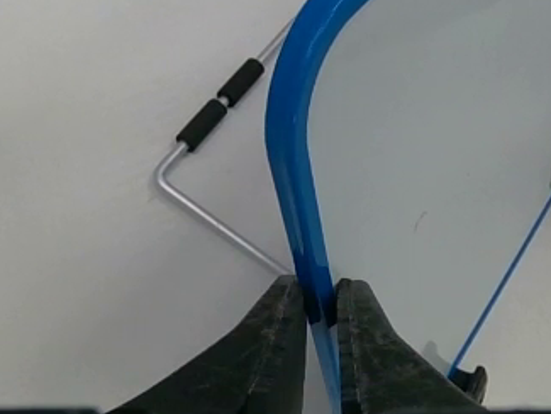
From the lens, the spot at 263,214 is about 30.0 cm away.
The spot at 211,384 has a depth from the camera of 8.7 cm.
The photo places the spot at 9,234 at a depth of 26.6 cm.
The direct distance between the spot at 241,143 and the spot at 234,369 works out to 22.5 cm.
